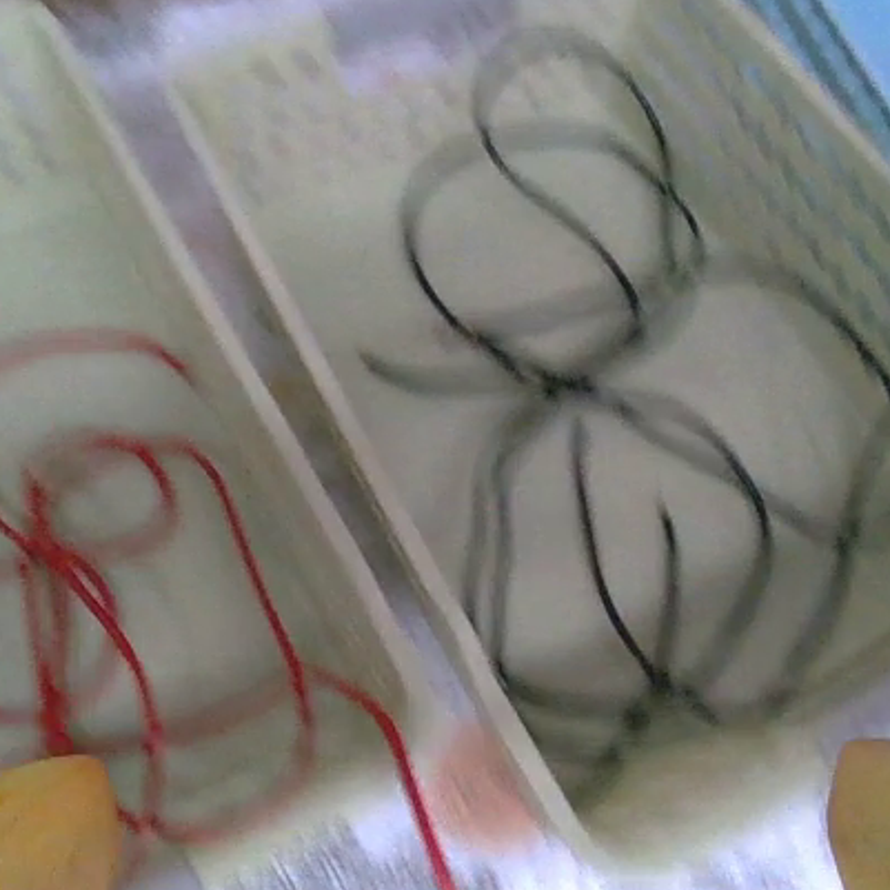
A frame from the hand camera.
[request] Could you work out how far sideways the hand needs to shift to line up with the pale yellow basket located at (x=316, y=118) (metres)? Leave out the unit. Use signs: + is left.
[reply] 0.056
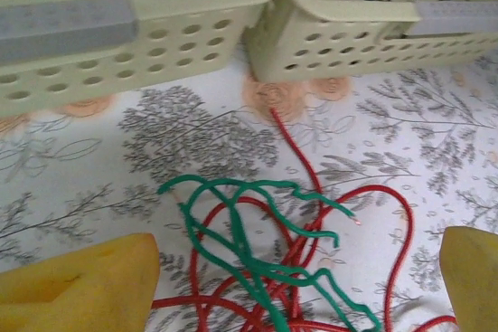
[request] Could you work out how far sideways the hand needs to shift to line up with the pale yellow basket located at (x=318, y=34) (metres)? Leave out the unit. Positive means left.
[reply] -0.011
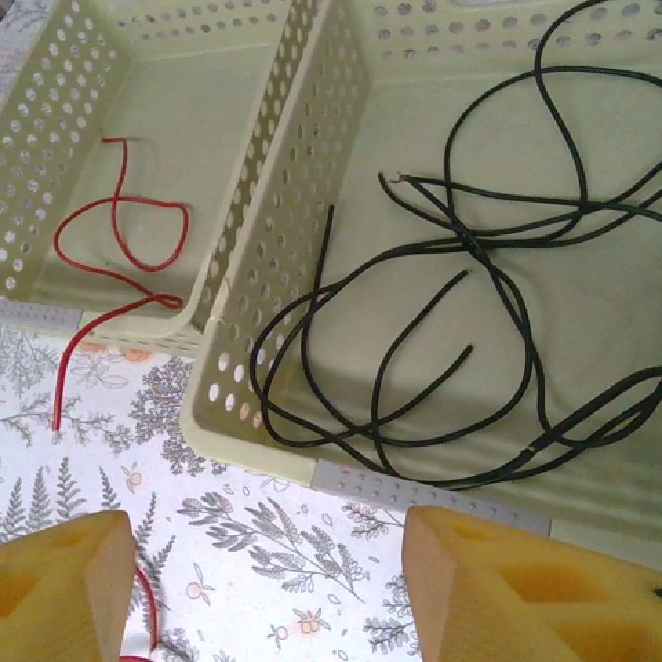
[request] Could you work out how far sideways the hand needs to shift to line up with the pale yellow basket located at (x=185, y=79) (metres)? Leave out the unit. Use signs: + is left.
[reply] 0.061
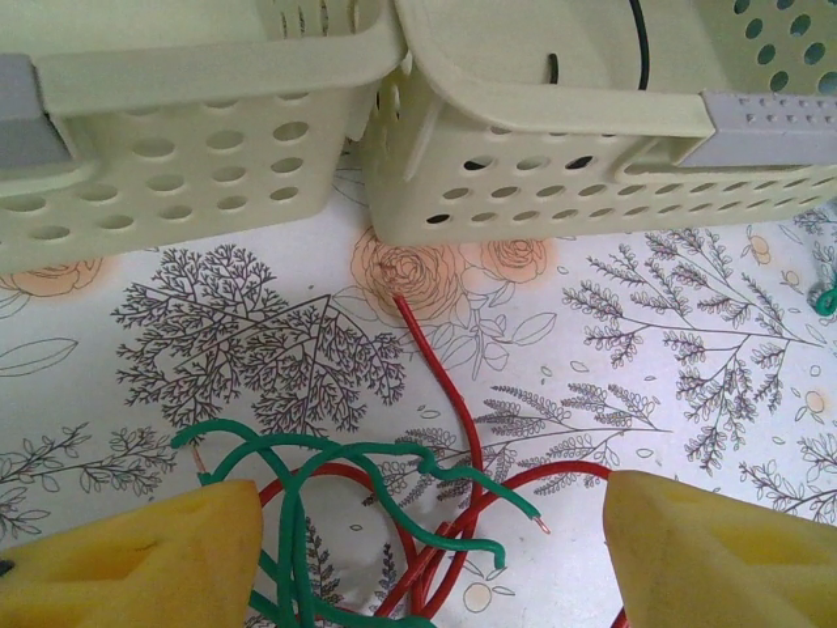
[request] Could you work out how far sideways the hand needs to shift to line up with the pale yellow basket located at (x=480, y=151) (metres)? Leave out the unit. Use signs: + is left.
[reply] -0.011
